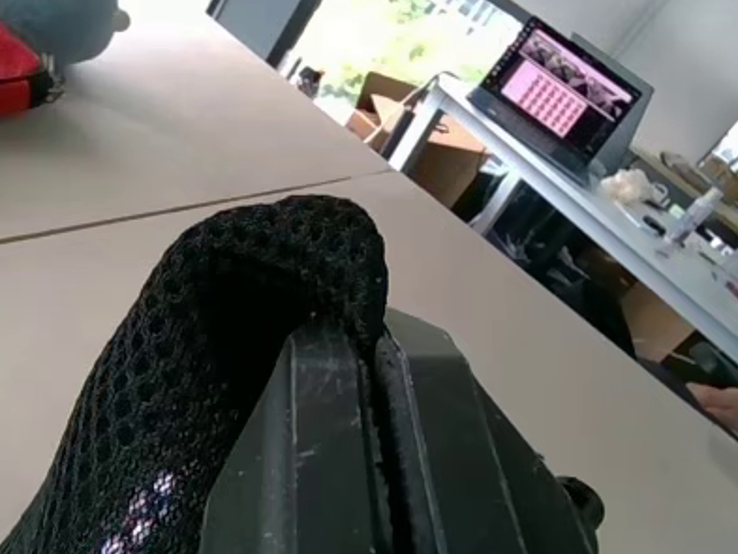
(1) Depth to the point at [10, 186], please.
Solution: 283 millimeters.
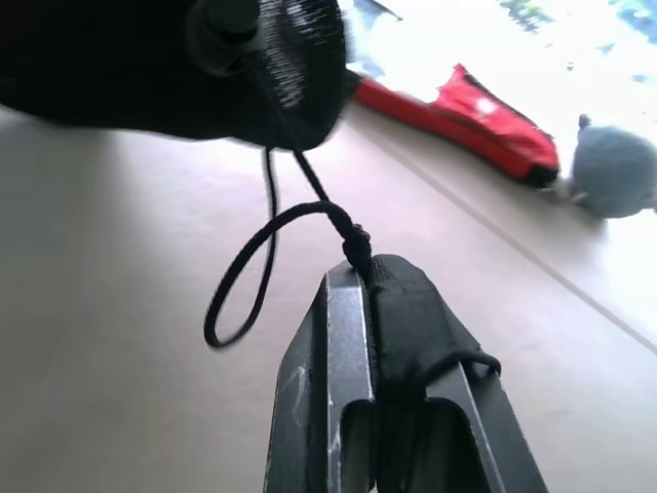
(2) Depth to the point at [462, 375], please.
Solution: 61 millimeters.
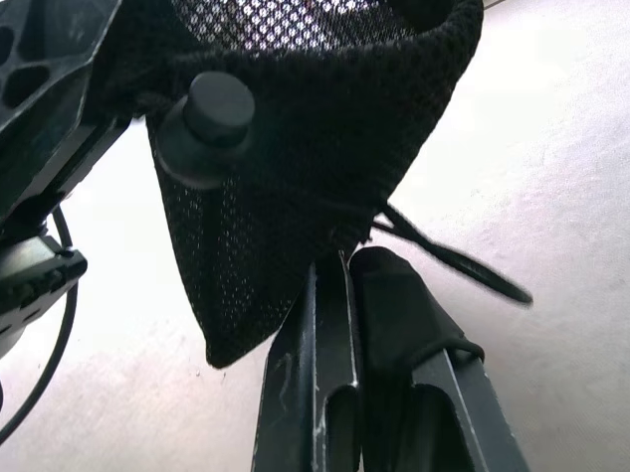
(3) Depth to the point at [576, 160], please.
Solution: 167 millimeters.
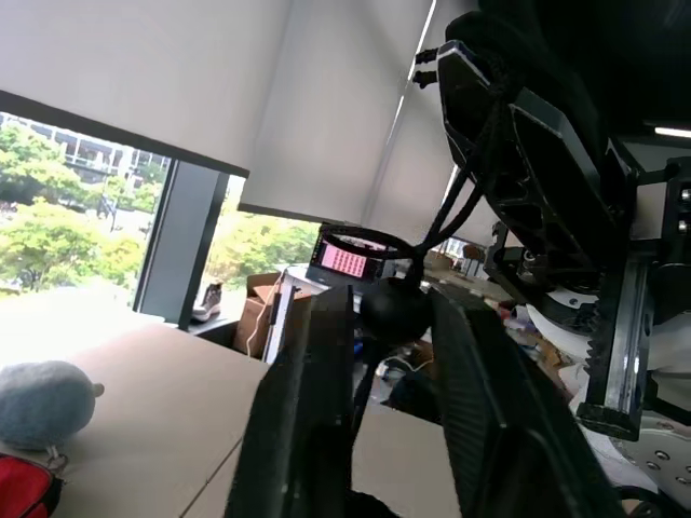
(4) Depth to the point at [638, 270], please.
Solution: 118 millimeters.
